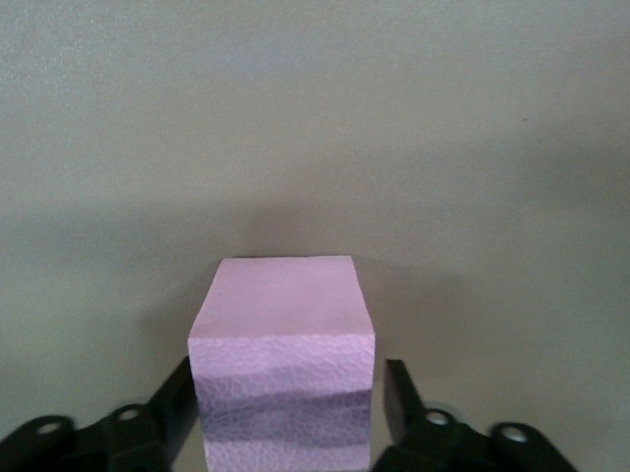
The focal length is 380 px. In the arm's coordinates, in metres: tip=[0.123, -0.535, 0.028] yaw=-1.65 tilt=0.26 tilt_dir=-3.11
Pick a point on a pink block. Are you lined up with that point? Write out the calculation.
Pink block: at (283, 324)
Spot straight below the gripper: (294, 384)
Gap right in the picture ≈ -0.001 m
Gap up in the picture ≈ 0.048 m
Picture right, in the arm's axes = (cos(yaw), sin(yaw)) = (cos(-1.65), sin(-1.65)) = (-0.079, -0.997)
Picture up, in the arm's axes = (-sin(yaw), cos(yaw)) = (0.997, -0.079)
Move = gap right × picture right + gap up × picture up = -0.001 × (-0.079, -0.997) + 0.048 × (0.997, -0.079) = (0.048, -0.003) m
Target = tip + move = (0.123, -0.535) + (0.048, -0.003) = (0.171, -0.538) m
Length of the move = √(0.048² + (-0.003)²) = 0.048 m
Lined up (within 0.02 m)? 0.048 ≥ 0.02, so no
